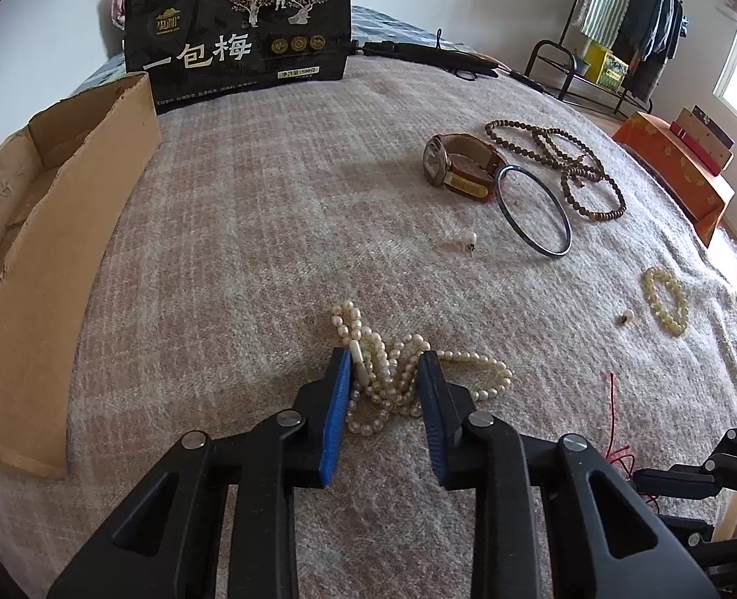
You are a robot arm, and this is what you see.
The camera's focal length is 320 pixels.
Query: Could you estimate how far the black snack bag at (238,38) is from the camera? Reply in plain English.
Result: Maybe 0.206 meters.
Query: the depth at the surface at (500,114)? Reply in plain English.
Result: The camera is 0.282 meters from the surface at (500,114).
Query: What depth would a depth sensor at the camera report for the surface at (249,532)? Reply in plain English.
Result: Estimated at 0.045 meters.
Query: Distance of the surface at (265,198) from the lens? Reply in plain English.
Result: Roughly 0.165 meters from the viewpoint.
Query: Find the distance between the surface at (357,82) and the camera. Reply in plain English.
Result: Estimated at 0.283 meters.
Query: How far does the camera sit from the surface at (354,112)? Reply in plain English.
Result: Roughly 0.233 meters from the viewpoint.
